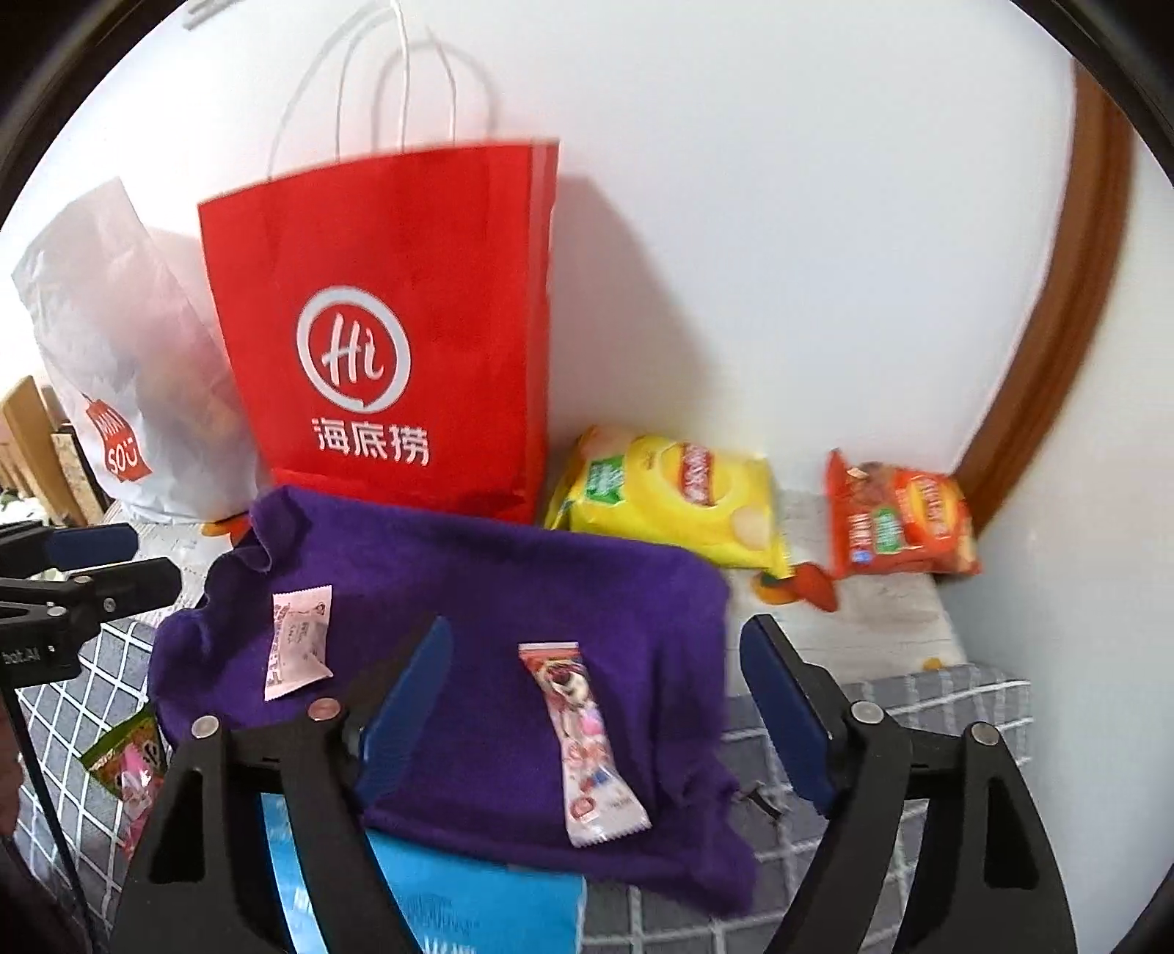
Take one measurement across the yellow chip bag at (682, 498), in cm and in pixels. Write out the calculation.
True size ≈ 17.6 cm
Endpoints: (564, 472), (780, 521)
Size in the image = √((780 - 564)² + (521 - 472)²) = 221 px
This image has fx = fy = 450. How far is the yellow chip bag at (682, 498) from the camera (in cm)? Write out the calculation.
Depth = focal length · true size / size in the image = 450 · 17.6 / 221 = 35.8 cm
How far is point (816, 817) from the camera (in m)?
0.190
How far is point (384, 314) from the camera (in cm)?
21.3
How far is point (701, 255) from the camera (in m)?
0.287
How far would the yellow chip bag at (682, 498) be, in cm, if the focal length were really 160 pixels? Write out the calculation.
Depth = focal length · true size / size in the image = 160 · 17.6 / 221 = 12.7 cm
